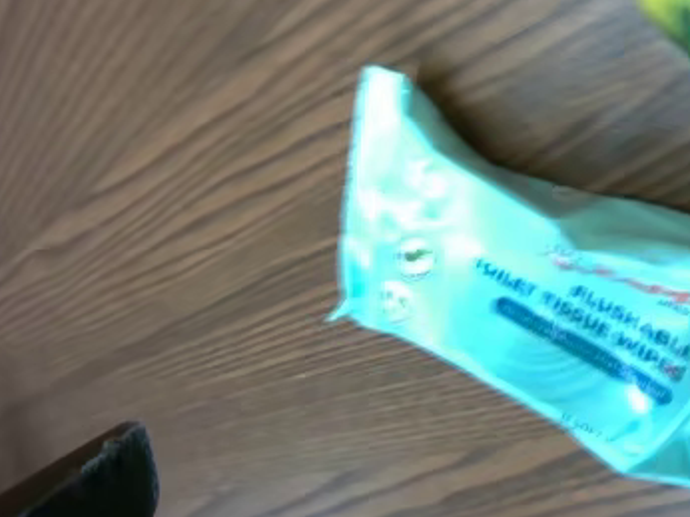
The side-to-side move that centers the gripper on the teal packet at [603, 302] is 44 millimeters to the right.
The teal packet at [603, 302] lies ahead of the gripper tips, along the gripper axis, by 68 millimeters.
